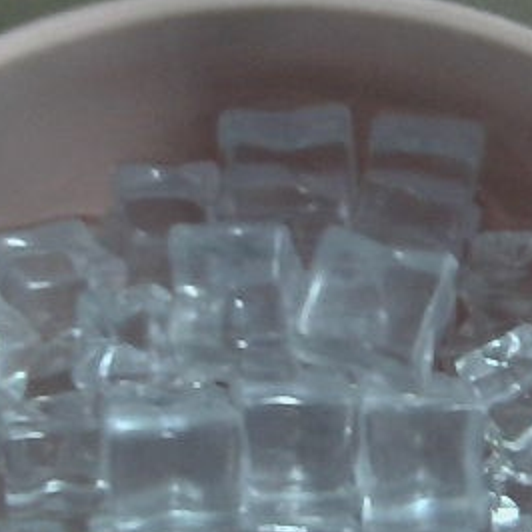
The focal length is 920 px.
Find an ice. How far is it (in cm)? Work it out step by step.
Pixel: (379, 305)
Edge pixels: (308, 291), (444, 325)
Apparent size = √((444 − 308)² + (325 − 291)²) = 140 px
Real size ≈ 2.6 cm
Distance from the camera = focal length × real size / apparent size = 920 × 2.6 / 140 = 17.1 cm
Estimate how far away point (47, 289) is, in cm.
17.6
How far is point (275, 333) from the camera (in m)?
0.162
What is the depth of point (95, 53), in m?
0.126
